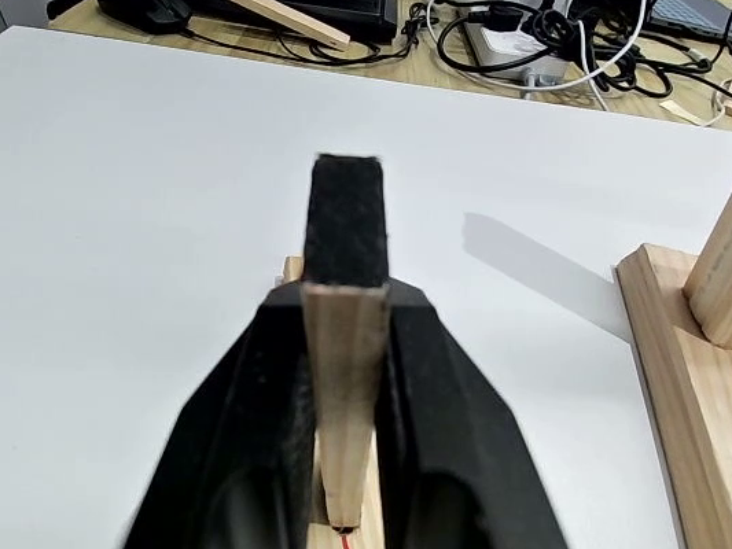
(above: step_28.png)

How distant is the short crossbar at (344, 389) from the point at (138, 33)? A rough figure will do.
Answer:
~47cm
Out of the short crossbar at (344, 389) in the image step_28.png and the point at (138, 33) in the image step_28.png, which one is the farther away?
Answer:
the point at (138, 33) in the image step_28.png
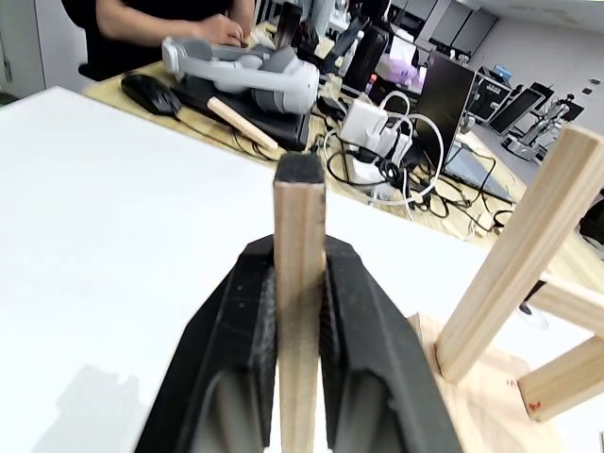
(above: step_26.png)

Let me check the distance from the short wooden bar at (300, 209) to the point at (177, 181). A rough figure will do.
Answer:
~32cm
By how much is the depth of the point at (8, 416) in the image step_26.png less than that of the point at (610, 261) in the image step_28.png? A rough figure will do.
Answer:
13cm
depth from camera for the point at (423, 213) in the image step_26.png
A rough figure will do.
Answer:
~54cm
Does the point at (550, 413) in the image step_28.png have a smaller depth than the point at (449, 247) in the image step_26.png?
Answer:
yes
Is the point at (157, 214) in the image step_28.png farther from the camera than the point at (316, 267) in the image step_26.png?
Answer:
yes
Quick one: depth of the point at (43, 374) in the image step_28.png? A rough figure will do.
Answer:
~17cm
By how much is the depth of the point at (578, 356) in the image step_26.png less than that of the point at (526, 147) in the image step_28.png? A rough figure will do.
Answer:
12cm
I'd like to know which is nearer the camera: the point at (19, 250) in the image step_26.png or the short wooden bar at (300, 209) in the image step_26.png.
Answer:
the short wooden bar at (300, 209) in the image step_26.png
